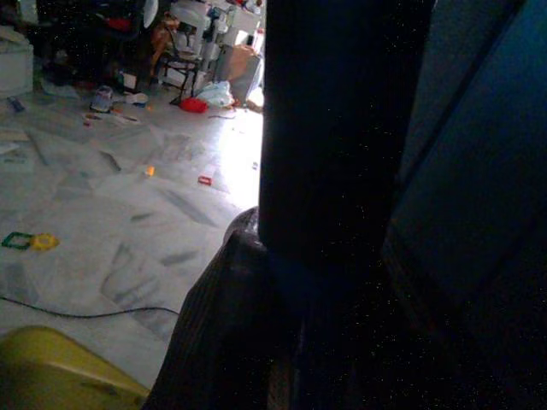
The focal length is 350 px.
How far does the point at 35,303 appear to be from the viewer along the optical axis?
35.75 inches

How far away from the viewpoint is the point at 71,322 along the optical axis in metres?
0.894

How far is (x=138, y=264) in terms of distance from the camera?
3.774 feet

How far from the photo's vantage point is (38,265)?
3.326ft

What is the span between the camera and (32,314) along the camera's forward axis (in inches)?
34.52

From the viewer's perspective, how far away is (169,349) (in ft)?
0.197

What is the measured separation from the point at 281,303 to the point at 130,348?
3.182 ft

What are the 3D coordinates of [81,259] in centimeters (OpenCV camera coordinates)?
(-60.3, 18.3, 108.8)

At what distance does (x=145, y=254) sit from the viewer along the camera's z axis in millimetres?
1196

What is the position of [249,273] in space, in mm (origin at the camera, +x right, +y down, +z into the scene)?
(-4, 13, 62)

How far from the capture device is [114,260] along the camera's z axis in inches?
44.51

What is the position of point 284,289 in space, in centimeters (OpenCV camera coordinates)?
(0.2, 1.6, 6.4)

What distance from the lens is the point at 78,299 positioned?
96.1 cm
